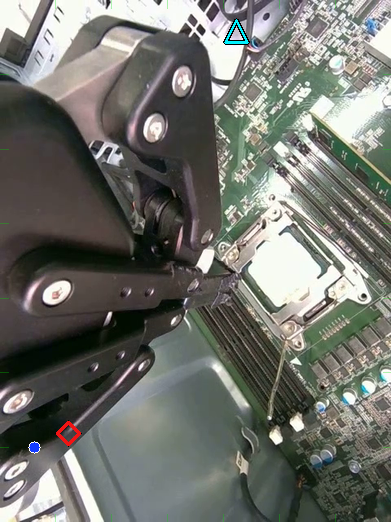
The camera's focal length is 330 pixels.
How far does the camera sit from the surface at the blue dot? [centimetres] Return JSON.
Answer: {"estimate_cm": 8.1}
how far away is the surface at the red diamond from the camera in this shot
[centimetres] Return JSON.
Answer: {"estimate_cm": 9.2}
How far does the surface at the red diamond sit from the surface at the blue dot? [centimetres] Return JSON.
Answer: {"estimate_cm": 1.2}
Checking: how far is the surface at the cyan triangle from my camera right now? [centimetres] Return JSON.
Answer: {"estimate_cm": 27.6}
